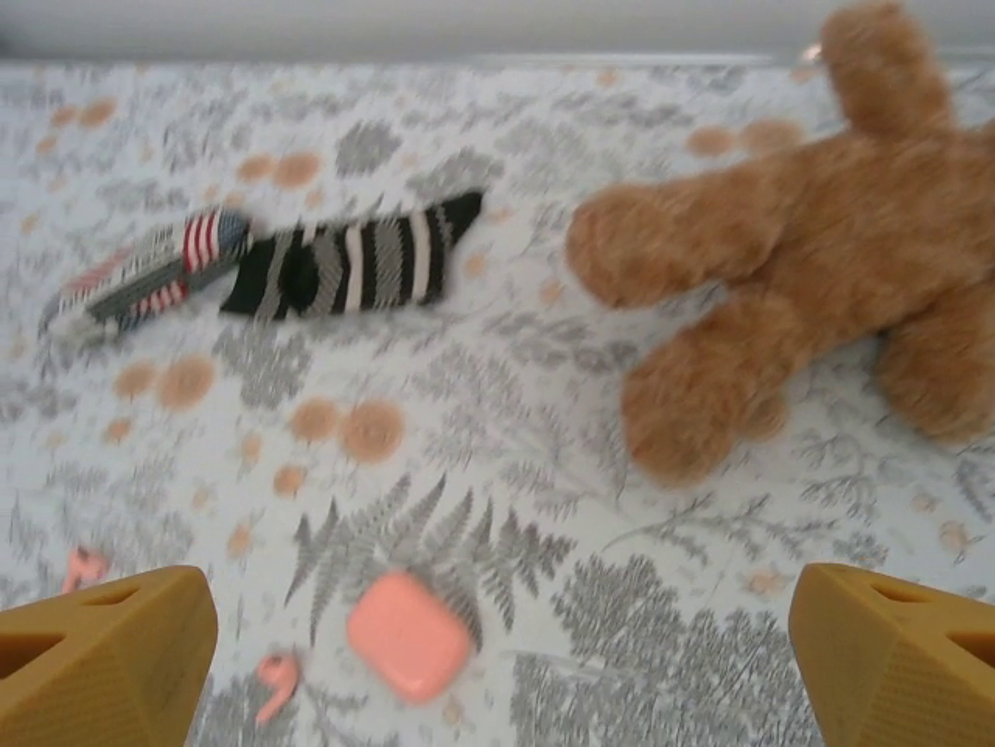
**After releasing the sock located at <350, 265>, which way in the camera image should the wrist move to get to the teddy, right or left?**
right

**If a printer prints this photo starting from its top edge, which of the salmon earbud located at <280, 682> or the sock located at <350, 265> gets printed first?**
the sock

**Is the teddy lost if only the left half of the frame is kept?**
yes

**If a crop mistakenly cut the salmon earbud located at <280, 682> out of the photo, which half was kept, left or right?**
right

